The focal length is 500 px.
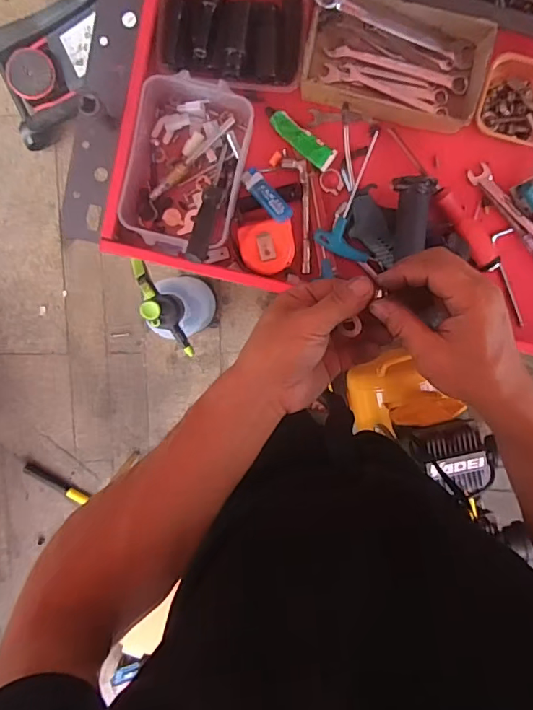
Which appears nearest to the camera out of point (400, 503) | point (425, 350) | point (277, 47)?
point (425, 350)

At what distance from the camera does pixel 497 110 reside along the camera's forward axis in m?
0.56

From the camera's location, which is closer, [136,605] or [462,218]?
[136,605]

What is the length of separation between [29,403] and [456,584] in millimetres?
1201

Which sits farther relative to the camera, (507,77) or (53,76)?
(53,76)

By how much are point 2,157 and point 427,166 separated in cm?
109.2

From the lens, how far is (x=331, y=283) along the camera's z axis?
0.38 m

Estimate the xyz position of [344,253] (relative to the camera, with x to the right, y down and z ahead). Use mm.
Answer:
(94, -122, 586)

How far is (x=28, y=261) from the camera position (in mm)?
1263

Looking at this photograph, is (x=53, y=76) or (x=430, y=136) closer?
(x=430, y=136)

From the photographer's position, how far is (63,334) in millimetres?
1294

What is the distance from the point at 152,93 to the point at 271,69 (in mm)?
136

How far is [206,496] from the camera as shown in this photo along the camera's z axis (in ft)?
1.18

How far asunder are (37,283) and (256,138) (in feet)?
2.90

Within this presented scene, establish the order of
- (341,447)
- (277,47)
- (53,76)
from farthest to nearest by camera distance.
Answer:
(53,76) > (277,47) > (341,447)

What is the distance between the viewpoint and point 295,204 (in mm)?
596

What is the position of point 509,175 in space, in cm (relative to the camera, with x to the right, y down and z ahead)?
(29.5, -21.7, 58.2)

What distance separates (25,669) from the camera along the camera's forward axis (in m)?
0.29

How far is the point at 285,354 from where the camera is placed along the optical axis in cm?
35.1

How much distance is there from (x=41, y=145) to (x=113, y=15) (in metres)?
0.72

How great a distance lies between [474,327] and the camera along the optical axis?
0.32 meters

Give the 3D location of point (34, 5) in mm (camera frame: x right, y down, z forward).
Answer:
(-533, -811, 1162)

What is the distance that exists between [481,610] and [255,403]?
0.805 ft
